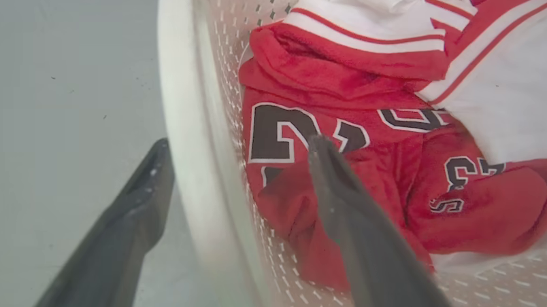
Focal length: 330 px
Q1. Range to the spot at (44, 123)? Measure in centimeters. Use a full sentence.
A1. Seen from the camera, the spot at (44, 123) lies at a depth of 24.8 centimeters.

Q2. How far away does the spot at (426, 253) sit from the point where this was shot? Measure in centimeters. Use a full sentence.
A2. The z-distance from the camera to the spot at (426, 253) is 22.0 centimeters.

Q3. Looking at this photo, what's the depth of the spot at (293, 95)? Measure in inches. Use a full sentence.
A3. Relative to the camera, the spot at (293, 95) sits at a depth of 9.1 inches.

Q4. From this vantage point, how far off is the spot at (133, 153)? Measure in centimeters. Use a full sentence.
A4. The distance from the camera to the spot at (133, 153) is 25.2 centimeters.

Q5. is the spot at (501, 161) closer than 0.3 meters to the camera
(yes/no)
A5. yes

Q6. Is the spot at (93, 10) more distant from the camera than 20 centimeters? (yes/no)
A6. yes

